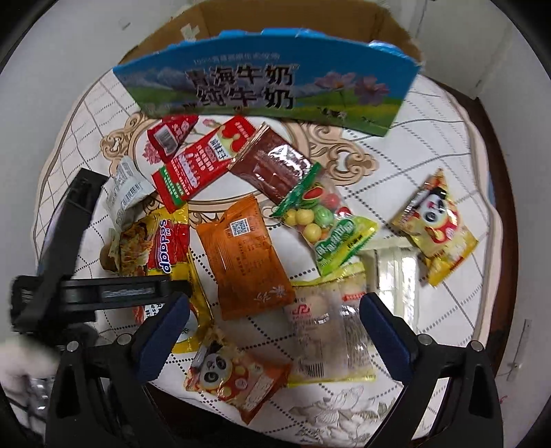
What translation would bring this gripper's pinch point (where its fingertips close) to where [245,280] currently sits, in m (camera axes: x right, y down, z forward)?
(-0.030, 0.012, 0.083)

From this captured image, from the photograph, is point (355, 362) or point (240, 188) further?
point (240, 188)

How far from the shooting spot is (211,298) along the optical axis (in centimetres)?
22.0

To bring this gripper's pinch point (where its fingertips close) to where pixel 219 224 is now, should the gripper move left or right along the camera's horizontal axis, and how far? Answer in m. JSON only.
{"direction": "left", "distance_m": 0.061}

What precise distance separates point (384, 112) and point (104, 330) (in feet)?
1.619

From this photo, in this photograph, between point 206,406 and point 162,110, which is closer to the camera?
point 206,406

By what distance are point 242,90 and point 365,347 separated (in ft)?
0.995

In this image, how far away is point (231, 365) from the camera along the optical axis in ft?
0.591

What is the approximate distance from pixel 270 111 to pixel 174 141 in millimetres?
137

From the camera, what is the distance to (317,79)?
17.0cm

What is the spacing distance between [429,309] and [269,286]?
181 mm

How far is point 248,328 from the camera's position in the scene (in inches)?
8.21

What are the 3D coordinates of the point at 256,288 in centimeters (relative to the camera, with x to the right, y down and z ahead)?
(-1.7, 5.6, 20.9)

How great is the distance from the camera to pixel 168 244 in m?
0.229

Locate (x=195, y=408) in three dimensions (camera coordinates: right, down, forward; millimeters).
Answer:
(-100, 224, 188)

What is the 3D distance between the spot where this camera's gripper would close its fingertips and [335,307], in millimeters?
83

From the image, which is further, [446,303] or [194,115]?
[194,115]

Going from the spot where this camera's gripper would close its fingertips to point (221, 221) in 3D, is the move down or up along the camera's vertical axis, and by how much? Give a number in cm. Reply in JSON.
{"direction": "up", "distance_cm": 4.9}

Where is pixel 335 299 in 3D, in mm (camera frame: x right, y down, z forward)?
(57, 62, 184)

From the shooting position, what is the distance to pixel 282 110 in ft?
0.752

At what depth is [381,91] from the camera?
0.160m

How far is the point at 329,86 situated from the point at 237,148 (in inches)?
5.15

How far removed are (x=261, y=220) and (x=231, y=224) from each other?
3.3 centimetres

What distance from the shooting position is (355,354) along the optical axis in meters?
0.168

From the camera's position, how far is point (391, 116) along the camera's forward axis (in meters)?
0.188
